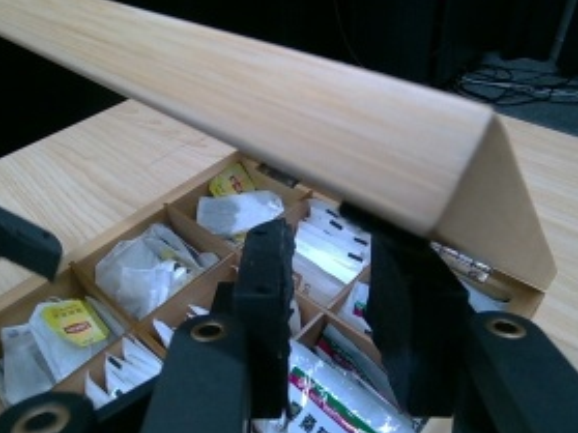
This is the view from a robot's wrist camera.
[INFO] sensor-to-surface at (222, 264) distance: 25.9 centimeters
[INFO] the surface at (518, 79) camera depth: 222.1 centimeters
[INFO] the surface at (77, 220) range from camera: 41.2 centimeters
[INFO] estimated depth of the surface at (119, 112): 56.6 centimeters
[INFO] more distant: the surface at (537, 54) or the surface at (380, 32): the surface at (537, 54)
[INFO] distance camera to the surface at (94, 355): 21.8 centimeters
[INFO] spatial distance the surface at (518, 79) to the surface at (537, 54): 26.6 centimeters
